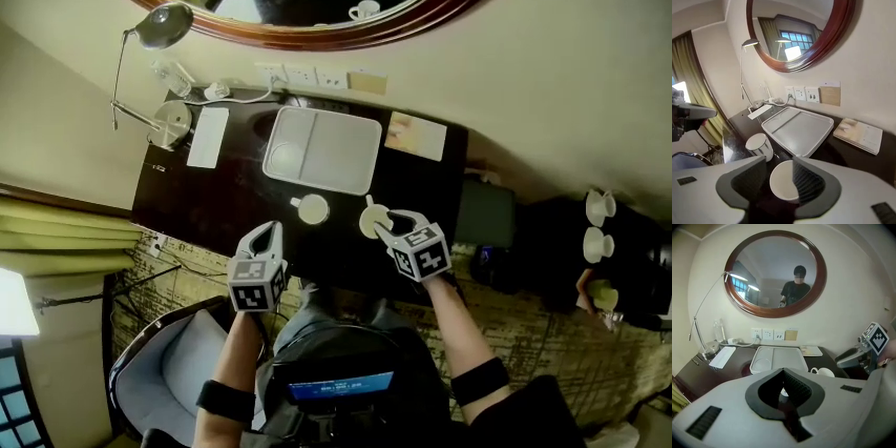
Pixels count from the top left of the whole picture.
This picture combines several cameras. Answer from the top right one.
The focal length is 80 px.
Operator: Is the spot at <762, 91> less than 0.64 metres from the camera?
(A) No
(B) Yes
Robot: (A)
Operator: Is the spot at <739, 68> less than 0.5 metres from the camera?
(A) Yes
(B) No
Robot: (B)
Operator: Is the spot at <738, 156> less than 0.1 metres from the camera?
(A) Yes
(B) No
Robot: (B)
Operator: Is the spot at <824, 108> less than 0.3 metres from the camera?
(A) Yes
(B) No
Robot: (B)
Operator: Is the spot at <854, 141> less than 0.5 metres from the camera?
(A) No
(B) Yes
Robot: (B)
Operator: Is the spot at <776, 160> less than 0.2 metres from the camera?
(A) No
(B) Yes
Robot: (A)
